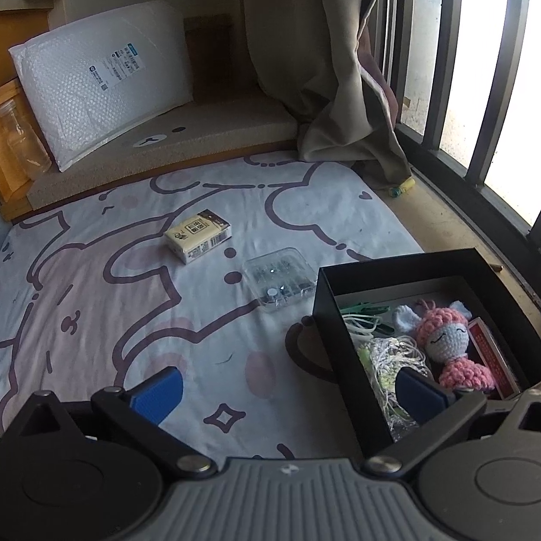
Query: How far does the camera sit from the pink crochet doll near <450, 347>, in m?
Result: I'd say 0.269 m.
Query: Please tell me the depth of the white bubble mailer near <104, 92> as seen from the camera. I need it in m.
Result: Approximately 0.491 m.
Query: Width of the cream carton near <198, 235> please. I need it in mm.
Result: I'd say 78 mm.
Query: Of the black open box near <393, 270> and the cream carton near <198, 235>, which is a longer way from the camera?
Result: It would be the cream carton.
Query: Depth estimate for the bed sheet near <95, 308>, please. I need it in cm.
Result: Roughly 34.8 cm from the viewpoint.
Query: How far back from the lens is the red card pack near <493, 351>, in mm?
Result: The red card pack near <493, 351> sits about 260 mm away.
